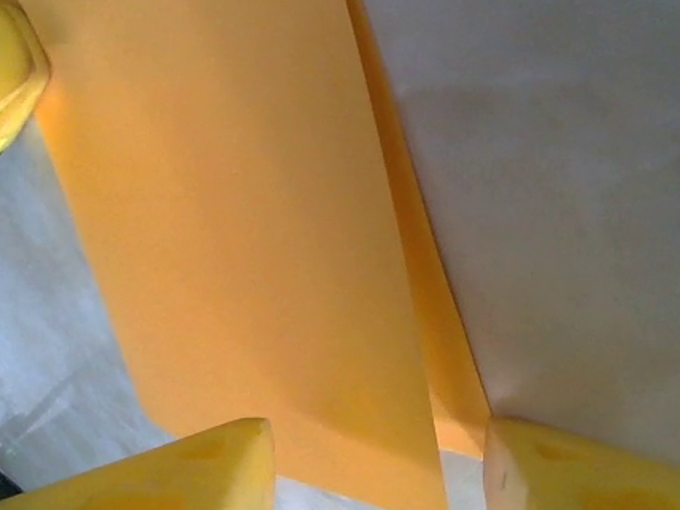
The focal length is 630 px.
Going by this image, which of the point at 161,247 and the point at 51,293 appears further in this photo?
the point at 51,293

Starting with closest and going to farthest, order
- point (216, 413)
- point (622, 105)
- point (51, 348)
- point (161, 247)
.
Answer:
point (622, 105)
point (161, 247)
point (216, 413)
point (51, 348)

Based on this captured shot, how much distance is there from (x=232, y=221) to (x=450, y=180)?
0.153ft

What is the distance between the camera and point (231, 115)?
9.6cm

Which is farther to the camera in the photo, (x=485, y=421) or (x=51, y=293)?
(x=51, y=293)

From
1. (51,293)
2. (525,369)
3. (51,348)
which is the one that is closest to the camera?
(525,369)

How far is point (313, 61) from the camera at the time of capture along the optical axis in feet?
0.264

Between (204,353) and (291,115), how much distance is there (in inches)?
2.77

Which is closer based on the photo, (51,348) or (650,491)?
(650,491)

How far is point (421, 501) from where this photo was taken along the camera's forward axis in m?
0.112

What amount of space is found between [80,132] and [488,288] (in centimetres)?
9.3

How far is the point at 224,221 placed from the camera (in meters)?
0.111

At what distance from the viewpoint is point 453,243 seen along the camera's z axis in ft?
0.263

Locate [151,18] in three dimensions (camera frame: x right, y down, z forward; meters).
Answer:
(-0.030, -0.037, 0.098)

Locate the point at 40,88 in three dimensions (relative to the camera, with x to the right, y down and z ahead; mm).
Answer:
(-60, -34, 127)

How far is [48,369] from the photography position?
0.232 metres

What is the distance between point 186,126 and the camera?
0.105 m

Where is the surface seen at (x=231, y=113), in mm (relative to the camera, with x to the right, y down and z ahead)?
(-17, -22, 96)

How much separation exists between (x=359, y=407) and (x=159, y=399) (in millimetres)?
79

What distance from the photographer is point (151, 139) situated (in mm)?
114

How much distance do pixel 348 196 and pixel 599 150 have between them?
0.120ft

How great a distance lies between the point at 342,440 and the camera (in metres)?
0.120

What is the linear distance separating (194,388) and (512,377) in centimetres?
9.0
